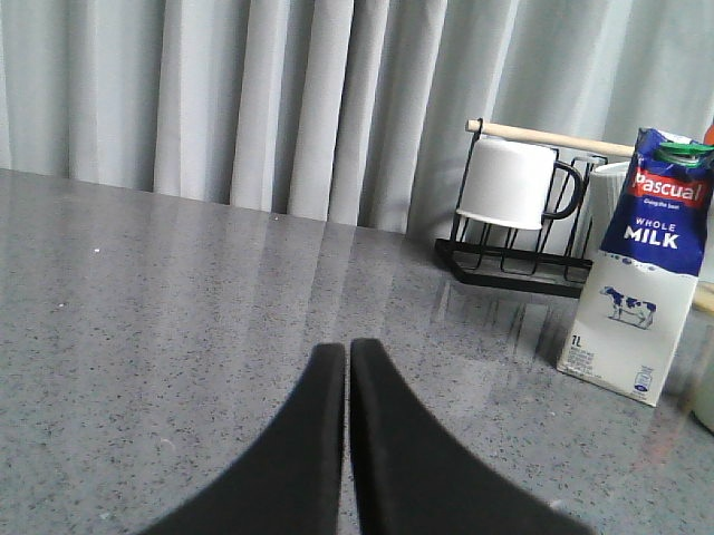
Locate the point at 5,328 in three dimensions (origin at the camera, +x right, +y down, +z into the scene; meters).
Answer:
(-0.239, 0.058, 0.373)

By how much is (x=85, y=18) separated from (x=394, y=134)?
0.427m

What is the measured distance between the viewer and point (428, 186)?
813 millimetres

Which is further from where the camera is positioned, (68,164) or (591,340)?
(68,164)

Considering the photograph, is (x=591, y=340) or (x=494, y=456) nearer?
(x=494, y=456)

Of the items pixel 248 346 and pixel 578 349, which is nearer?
pixel 248 346

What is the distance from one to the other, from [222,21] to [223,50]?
3.7 cm

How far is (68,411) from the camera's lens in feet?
0.994

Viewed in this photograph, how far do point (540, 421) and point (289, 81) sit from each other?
1.868 ft

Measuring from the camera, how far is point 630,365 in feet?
1.412

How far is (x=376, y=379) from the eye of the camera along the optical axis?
0.097 m

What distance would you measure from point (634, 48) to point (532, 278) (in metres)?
0.363

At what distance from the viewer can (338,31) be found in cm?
73.2

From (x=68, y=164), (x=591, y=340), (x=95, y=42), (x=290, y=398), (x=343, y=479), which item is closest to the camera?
(x=290, y=398)

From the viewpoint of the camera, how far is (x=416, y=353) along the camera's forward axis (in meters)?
0.443

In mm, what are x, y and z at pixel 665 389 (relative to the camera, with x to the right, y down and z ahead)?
(257, 122, 460)

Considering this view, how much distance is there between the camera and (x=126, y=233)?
1.948ft

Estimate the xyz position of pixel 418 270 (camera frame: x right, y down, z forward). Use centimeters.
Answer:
(7.3, 3.3, 65.2)

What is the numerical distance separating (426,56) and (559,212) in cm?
28.1

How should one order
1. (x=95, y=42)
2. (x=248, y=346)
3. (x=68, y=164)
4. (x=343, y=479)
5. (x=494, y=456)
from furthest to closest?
(x=68, y=164) → (x=95, y=42) → (x=248, y=346) → (x=494, y=456) → (x=343, y=479)

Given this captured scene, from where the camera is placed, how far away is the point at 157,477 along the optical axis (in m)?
0.268

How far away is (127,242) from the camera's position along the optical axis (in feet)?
1.865

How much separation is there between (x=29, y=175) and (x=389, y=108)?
1.651 feet
